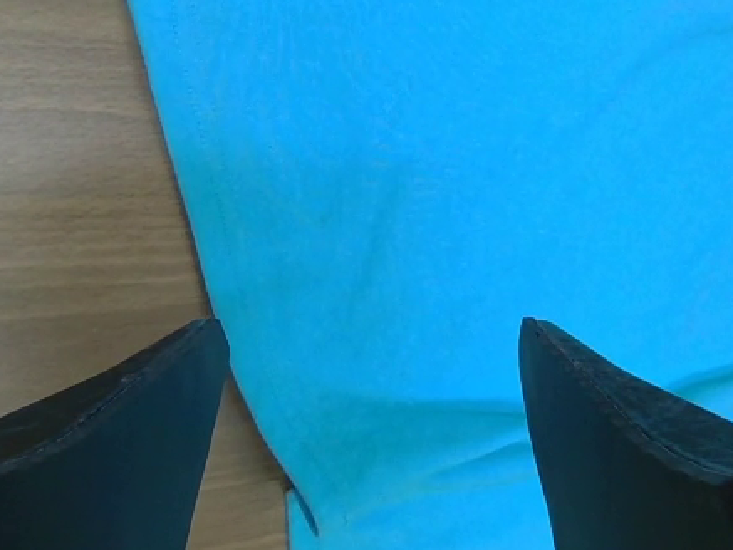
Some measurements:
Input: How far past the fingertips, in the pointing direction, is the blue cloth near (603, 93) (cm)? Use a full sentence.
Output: The approach-axis offset between the TCP and the blue cloth near (603, 93) is 16.4 centimeters.
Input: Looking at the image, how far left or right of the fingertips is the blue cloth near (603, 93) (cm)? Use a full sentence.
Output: The horizontal offset in the image from the tool tip to the blue cloth near (603, 93) is 10.0 centimeters to the right.
